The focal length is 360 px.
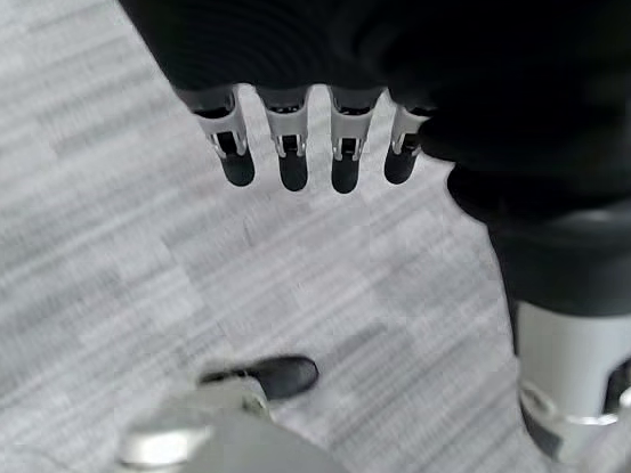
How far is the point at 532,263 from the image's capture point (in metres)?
0.058

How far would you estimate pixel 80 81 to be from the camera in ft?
2.309

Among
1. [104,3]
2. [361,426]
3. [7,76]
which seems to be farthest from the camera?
[104,3]

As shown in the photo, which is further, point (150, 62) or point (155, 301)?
point (150, 62)

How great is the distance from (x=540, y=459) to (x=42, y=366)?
2.671 feet

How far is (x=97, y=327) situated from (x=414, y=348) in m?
0.515

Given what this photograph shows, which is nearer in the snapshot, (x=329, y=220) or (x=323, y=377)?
(x=323, y=377)

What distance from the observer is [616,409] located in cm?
6.4

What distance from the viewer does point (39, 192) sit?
0.630 metres

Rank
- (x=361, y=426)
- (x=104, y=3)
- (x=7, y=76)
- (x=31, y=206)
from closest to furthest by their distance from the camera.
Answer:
(x=361, y=426) → (x=31, y=206) → (x=7, y=76) → (x=104, y=3)

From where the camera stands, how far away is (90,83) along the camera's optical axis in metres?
0.705

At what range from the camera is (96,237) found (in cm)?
61.4

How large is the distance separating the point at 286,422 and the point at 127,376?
252 mm

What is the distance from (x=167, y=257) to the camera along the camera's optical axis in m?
0.614

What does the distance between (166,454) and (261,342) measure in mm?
329

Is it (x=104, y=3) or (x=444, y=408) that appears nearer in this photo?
(x=444, y=408)

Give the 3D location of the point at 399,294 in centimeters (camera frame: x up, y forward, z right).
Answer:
(-10.6, 63.6, 15.4)

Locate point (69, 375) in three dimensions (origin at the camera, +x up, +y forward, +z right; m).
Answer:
(-0.207, 0.543, -0.363)

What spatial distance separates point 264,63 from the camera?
0.070 m

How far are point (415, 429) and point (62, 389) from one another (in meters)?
0.547

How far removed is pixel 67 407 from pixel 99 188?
34.7 centimetres

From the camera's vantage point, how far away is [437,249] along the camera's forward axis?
0.674m

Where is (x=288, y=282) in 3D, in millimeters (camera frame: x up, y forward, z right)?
(-80, 622, -47)
